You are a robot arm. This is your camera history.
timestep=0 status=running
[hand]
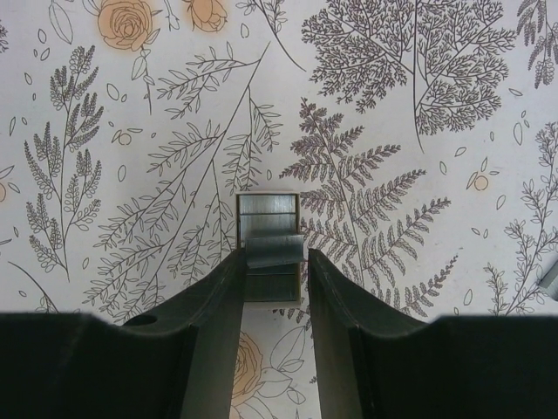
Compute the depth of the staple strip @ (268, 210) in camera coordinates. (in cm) Approx. 16.5 centimetres.
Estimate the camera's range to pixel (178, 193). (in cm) Approx. 16.7 centimetres.
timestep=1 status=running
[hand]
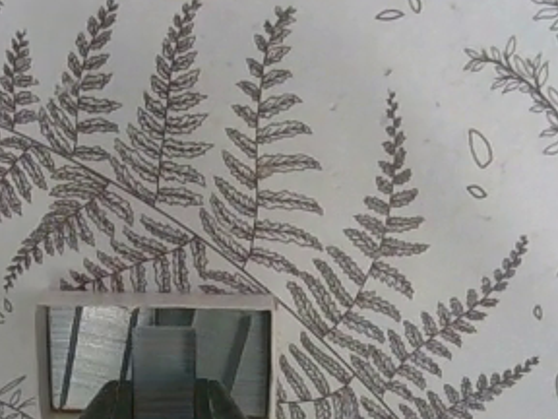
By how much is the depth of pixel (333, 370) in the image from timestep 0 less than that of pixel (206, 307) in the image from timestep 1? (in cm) 9.4 centimetres.
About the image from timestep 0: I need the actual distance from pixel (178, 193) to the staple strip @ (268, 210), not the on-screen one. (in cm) Approx. 4.5 centimetres.
